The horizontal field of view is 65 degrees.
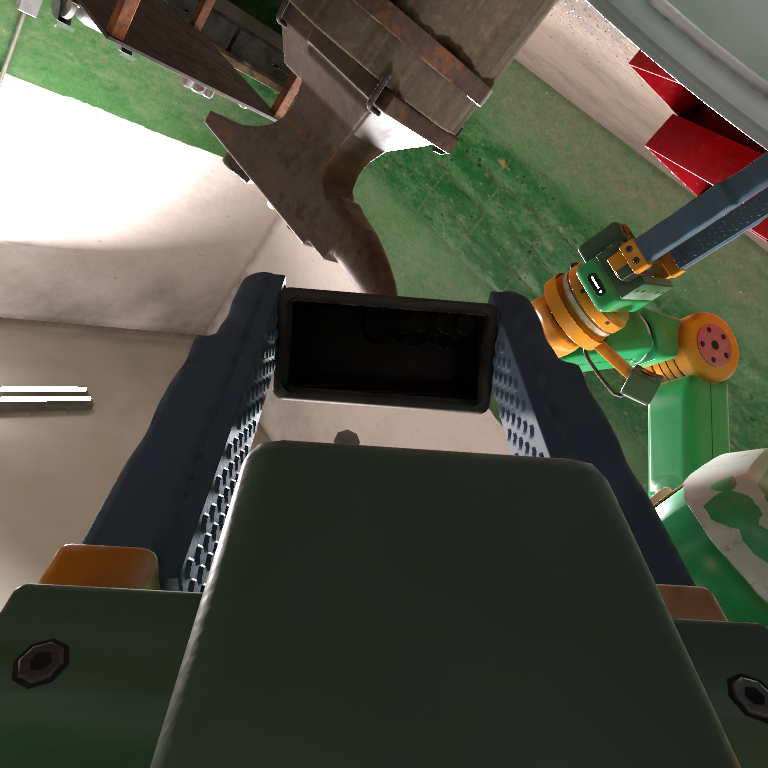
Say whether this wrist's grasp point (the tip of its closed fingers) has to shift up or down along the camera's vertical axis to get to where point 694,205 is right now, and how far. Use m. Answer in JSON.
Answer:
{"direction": "up", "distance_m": 0.097}

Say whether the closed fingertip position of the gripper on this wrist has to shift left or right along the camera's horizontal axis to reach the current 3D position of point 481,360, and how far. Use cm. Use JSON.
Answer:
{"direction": "right", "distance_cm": 2.4}

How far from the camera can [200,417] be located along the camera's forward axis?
10.4cm

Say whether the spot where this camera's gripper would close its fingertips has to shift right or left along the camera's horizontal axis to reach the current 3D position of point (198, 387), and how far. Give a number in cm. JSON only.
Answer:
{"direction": "left", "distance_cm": 3.5}

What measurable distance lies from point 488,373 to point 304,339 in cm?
6.3

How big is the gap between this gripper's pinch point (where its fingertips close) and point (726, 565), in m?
0.205

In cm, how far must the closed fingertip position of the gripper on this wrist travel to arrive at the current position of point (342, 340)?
2.5

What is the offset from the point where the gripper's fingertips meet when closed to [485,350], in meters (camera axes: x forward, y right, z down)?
(-0.017, 0.025, 0.012)

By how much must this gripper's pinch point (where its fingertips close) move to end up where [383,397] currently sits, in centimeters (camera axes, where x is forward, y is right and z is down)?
(-1.6, -0.1, 2.4)

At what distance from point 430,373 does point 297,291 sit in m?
0.059

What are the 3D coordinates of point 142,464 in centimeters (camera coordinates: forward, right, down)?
(9.3, -3.7, 1.2)

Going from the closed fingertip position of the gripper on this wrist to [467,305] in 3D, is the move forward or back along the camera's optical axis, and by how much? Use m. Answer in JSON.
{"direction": "back", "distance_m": 0.019}

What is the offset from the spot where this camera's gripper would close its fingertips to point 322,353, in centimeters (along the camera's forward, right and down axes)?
(2.0, -2.0, 1.1)

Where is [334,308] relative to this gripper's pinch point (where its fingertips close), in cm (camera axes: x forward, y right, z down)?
(1.9, -1.6, -0.3)

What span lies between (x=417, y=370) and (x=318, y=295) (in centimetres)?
5.3

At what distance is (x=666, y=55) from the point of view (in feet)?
0.681

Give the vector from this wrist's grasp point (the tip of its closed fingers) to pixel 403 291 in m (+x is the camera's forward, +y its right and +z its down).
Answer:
(3.823, 0.129, -0.594)

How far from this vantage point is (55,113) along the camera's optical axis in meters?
3.193

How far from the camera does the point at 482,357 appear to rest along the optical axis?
0.152 metres

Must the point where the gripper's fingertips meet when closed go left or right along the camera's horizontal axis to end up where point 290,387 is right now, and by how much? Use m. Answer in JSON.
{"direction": "left", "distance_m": 0.024}
